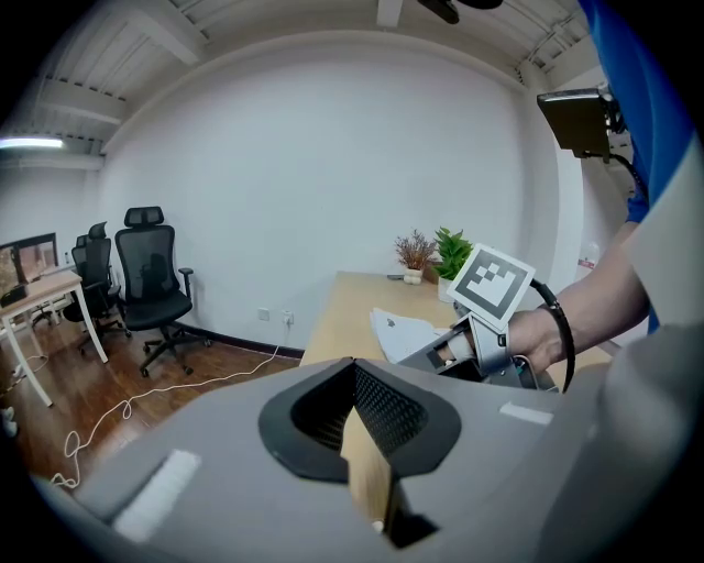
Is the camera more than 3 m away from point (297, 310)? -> no
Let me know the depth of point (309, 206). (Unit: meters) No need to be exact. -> 0.96 m or so.
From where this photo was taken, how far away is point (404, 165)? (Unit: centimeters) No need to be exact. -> Roughly 88 cm.
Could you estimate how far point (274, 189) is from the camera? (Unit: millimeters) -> 932 mm from the camera.
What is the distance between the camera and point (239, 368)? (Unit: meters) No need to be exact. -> The depth is 1.04 m.
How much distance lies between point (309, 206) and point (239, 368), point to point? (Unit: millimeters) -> Roughly 1301 mm.
